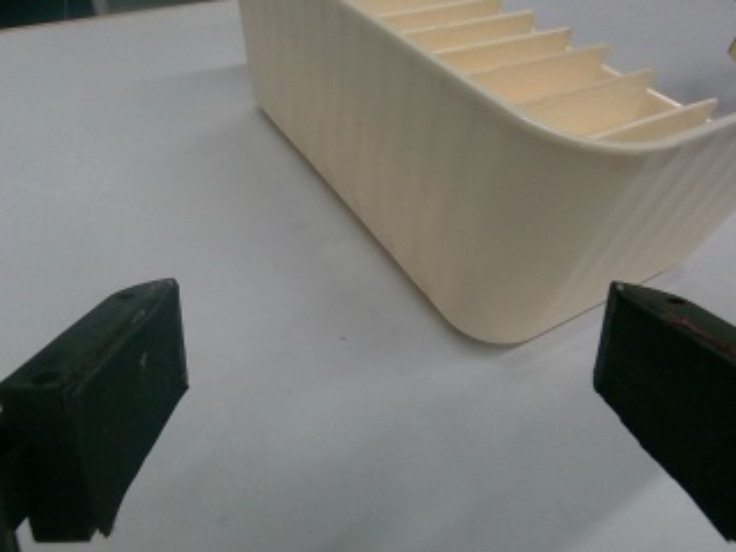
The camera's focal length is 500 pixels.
the spot at x=376, y=180 distance to camera: 27.2cm
the spot at x=263, y=472 observed depth: 20.1cm
closer one (the spot at x=622, y=387, the spot at x=270, y=479): the spot at x=622, y=387
the spot at x=270, y=479 → the spot at x=263, y=472 length: 0.4cm
the spot at x=684, y=70 camera range: 55.4cm
